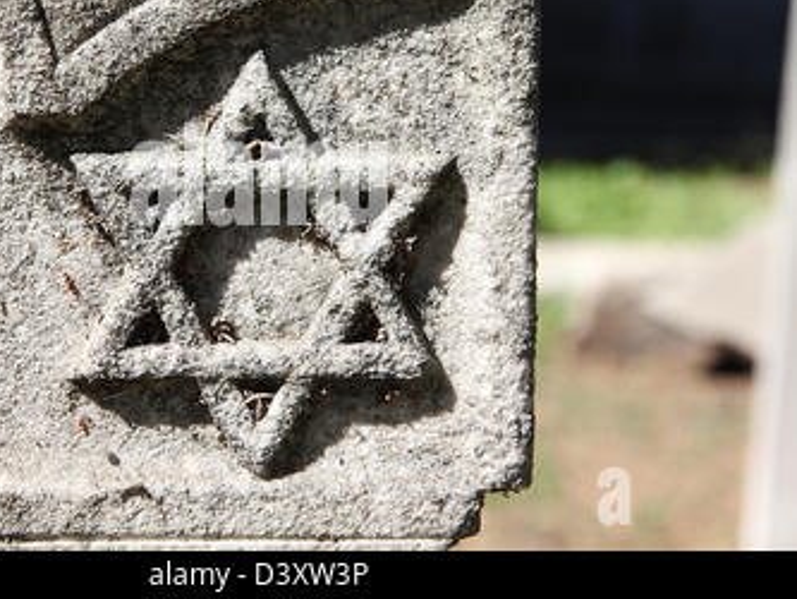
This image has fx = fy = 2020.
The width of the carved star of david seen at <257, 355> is 3.9 in.
